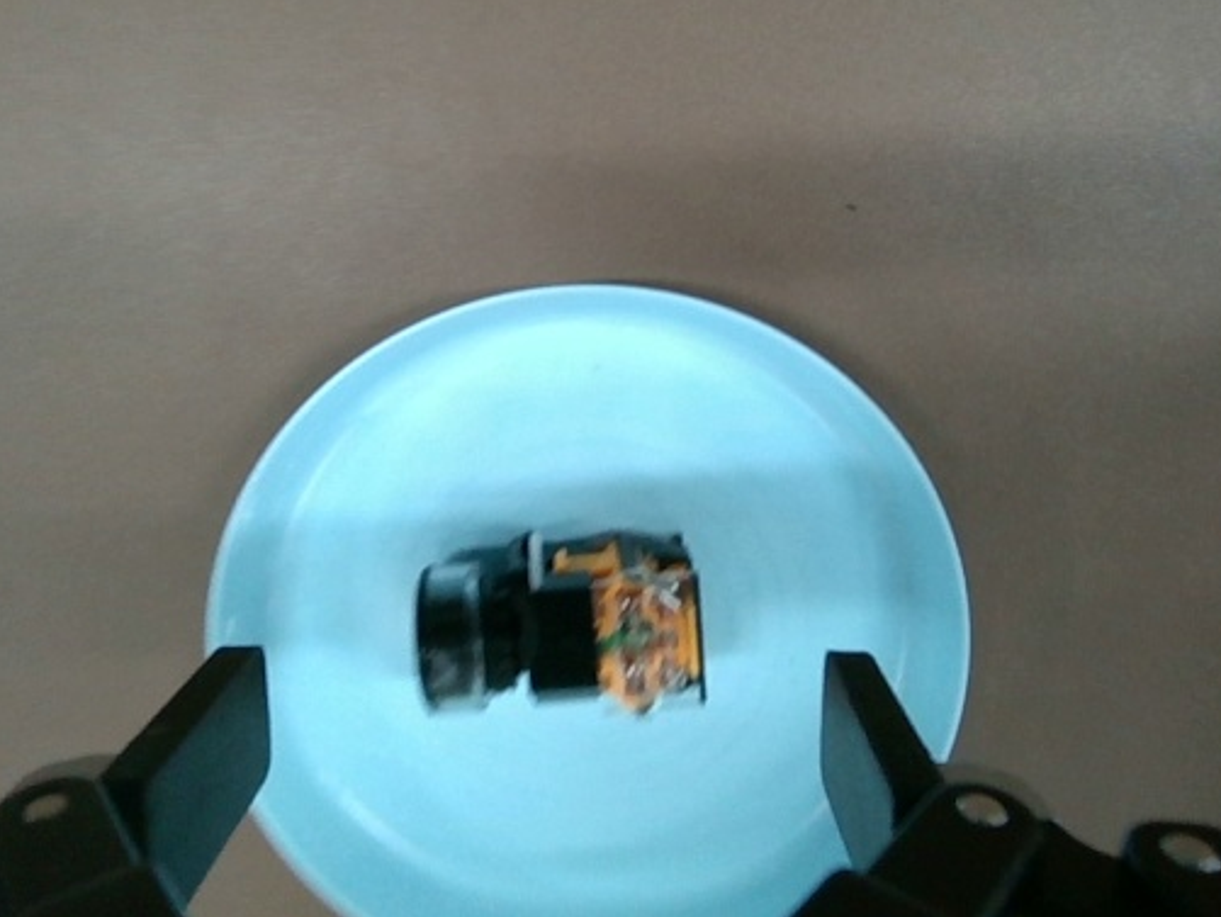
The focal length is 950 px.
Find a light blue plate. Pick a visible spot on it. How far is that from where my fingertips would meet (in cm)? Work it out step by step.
Where the fingertips would meet: pixel (544, 702), depth ≈ 16.4 cm
Light blue plate: pixel (555, 409), depth ≈ 23.6 cm
Forward = object depth - fingertip depth = 23.6 - 16.4 = 7.2 cm
Right of the fingertips ≈ -0.2 cm
Down from the fingertips ≈ -4.6 cm
Distance = √(forward² + right² + down²) = √(7.2² + (-0.2)² + (-4.6)²) = 8.5 cm
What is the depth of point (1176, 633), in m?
0.251
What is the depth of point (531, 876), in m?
0.256
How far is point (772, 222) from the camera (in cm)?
23.3
